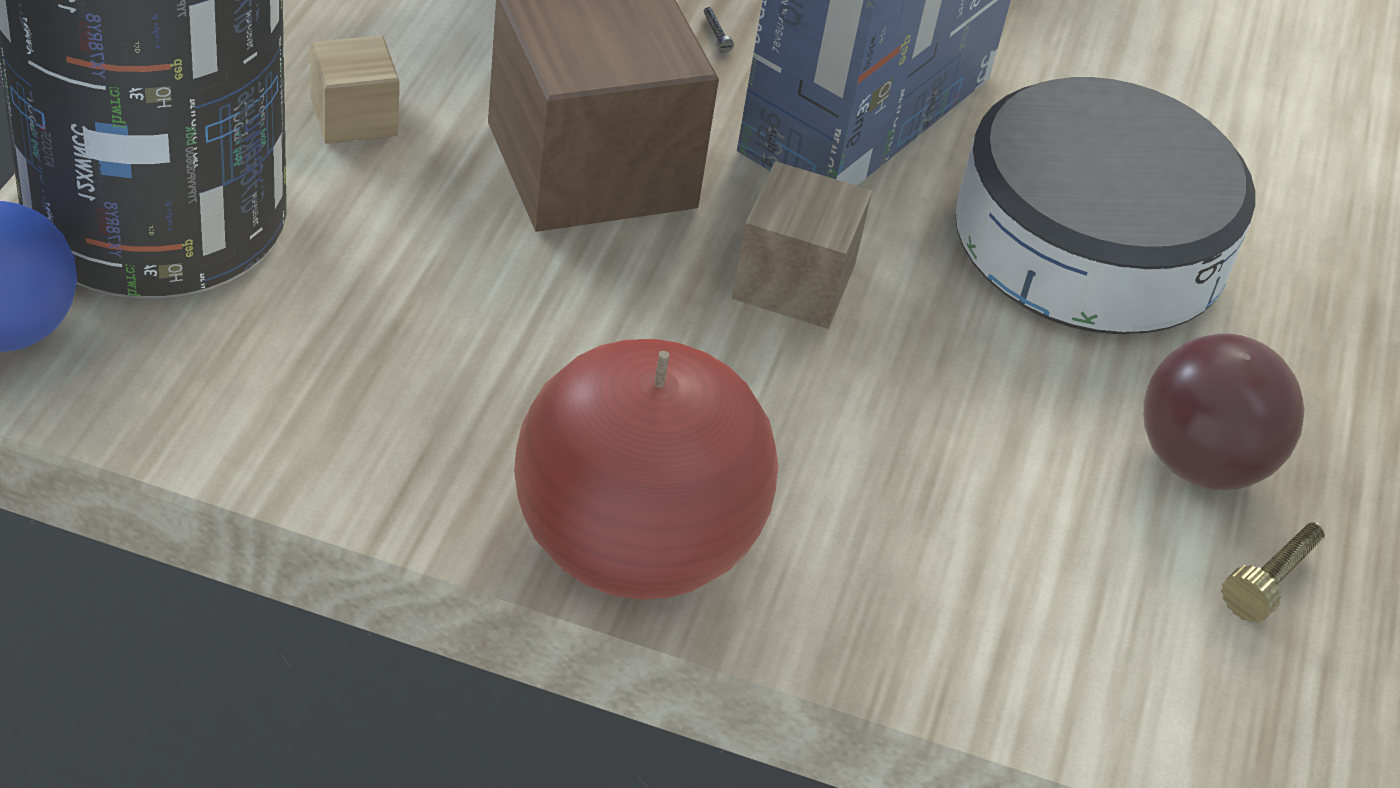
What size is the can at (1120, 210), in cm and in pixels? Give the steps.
Physical span ≈ 8.3 cm
Edge pixels: (968, 160), (1239, 250)
Apparent span = sqrt((1239 - 968)^2 + (250 - 160)^2) = 286 px
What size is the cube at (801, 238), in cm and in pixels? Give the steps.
Physical span ≈ 4.1 cm
Edge pixels: (779, 313), (821, 175)
Apparent span = sqrt((821 - 779)^2 + (313 - 175)^2) = 144 px
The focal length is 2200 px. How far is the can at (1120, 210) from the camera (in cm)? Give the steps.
Depth = focal length * physical span / apparent span = 2200 * 8.3 / 286 = 63.8 cm
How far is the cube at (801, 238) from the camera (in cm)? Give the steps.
Depth = focal length * physical span / apparent span = 2200 * 4.1 / 144 = 62.6 cm
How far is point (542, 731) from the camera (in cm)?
144.7
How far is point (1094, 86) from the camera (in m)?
0.67
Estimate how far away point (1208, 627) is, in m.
0.57
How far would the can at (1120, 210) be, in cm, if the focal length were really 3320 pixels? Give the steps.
Depth = focal length * physical span / apparent span = 3320 * 8.3 / 286 = 96.3 cm
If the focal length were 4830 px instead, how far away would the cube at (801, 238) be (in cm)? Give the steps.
Depth = focal length * physical span / apparent span = 4830 * 4.1 / 144 = 137.5 cm
